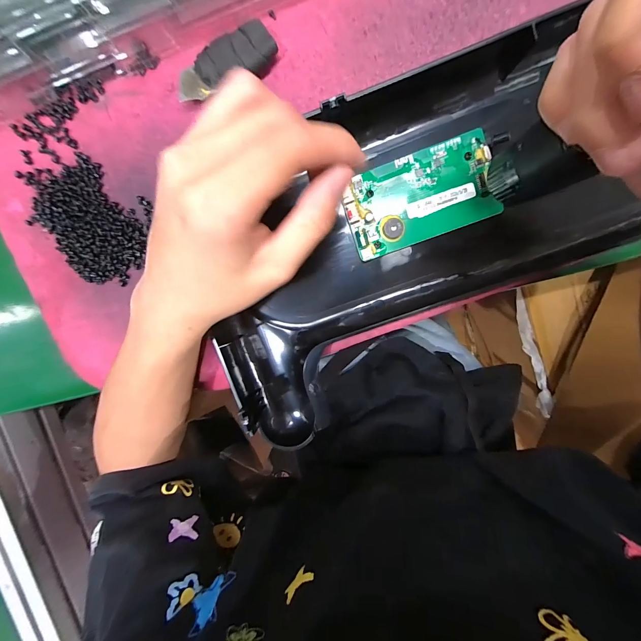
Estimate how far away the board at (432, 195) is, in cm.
22.3
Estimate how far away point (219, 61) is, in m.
0.207
